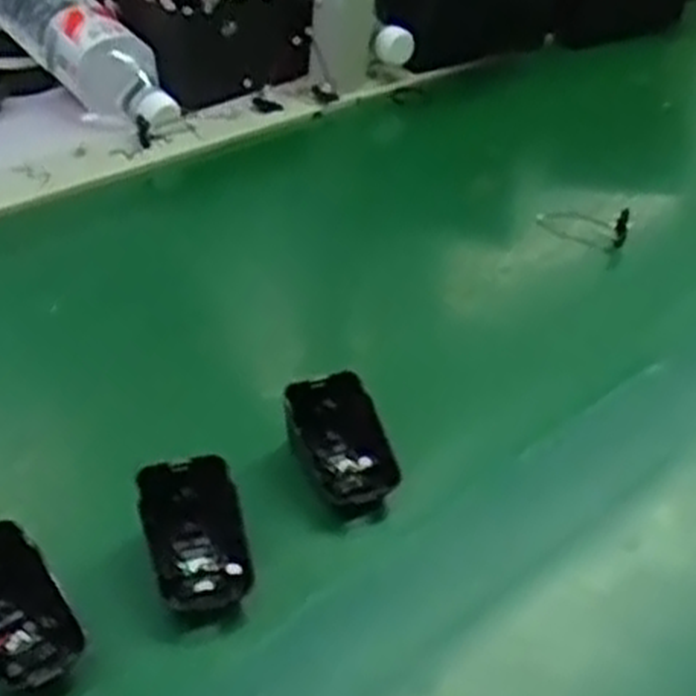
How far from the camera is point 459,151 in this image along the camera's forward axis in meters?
0.980

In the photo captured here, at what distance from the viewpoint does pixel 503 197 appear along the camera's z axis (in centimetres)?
99.4

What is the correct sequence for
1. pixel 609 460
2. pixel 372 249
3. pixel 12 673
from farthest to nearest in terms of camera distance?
1. pixel 372 249
2. pixel 609 460
3. pixel 12 673

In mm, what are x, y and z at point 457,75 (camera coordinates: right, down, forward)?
(100, -249, 968)

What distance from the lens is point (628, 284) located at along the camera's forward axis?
2.448 ft

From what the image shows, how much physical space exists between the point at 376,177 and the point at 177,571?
58.0 cm

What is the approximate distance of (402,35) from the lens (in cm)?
93.1

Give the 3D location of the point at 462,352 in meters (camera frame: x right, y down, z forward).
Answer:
(0.091, 0.004, 0.839)

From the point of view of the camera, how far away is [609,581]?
0.500 metres

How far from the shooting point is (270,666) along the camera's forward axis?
1.442 ft

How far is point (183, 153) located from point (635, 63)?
1.565 feet

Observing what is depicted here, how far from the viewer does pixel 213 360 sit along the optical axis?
1.049m

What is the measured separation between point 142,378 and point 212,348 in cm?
7.5

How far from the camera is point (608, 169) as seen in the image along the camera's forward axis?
1050 millimetres

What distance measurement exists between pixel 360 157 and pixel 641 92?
28.9cm

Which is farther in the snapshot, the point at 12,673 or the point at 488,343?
the point at 488,343

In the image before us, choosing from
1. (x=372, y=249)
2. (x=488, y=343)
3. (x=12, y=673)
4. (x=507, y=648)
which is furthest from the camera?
(x=372, y=249)

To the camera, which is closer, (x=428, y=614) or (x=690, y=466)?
(x=428, y=614)

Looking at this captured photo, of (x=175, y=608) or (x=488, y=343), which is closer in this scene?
(x=175, y=608)

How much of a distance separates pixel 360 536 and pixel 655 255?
35.2 cm

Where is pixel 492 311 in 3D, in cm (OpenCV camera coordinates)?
(11.2, -2.8, 81.6)

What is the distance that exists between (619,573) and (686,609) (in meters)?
0.035

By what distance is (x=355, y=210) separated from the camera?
985 mm
